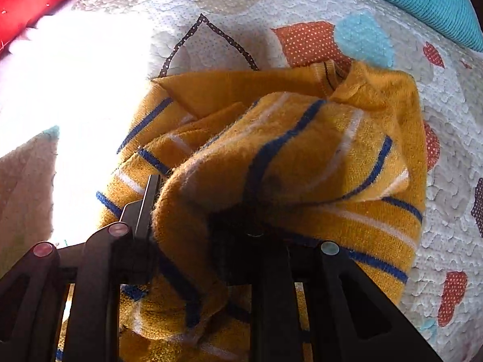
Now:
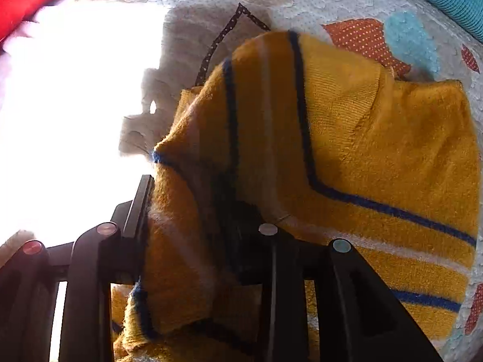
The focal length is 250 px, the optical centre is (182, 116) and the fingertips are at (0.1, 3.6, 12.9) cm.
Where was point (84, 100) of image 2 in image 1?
[74, 91]
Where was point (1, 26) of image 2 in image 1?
[9, 31]
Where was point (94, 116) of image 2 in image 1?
[81, 104]
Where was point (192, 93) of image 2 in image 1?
[154, 83]
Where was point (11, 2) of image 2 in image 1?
[18, 11]
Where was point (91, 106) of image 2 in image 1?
[79, 95]
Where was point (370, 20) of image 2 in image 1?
[321, 23]
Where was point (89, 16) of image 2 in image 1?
[81, 24]
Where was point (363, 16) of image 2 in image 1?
[314, 19]
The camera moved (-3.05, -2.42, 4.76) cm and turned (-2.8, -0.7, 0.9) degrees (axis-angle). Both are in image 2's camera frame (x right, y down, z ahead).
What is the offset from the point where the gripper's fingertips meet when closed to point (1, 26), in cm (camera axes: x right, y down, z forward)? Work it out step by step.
Same point in image 1: (9, 31)
Lens distortion: too large to triangulate
Depth by eye ≈ 21.8 cm
Right of the camera ≈ -20.8 cm
Down from the camera ≈ -10.4 cm
From the fingertips = (right, down, depth) - fingertips = (-20.8, -10.4, 21.8) - (0.1, 3.6, 12.9) = (-20.9, -14.0, 8.9) cm
Between the fingers? no
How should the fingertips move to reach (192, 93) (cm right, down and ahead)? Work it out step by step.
Same point in image 1: (154, 83)
Lens distortion: small
Without the rotation = (154, 83) rotated by (2.8, 0.7, -0.9) degrees = (156, 71)
Disparity in x = 156 - 192 = -36 px
Pixels from centre = 156 - 182 = -26 px
Depth = (focal length * move right - pixels from centre * move ahead) / disparity = (250 * (-3.05) - (-26) * 4.76) / (-36) = (-762.5 - (-123.76)) / (-36) = -638.74 / (-36) = 17.7 cm
Right of the camera = (x - centre x) * depth / focal length = (192 - 182) * 17.7 / 250 = 0.7 cm
Down from the camera = (y - centre y) * depth / focal length = (93 - 116) * 17.7 / 250 = -1.6 cm
From the fingertips = (right, down, depth) - fingertips = (0.7, -1.6, 17.7) - (0.1, 3.6, 12.9) = (0.6, -5.2, 4.8) cm
Between the fingers? no
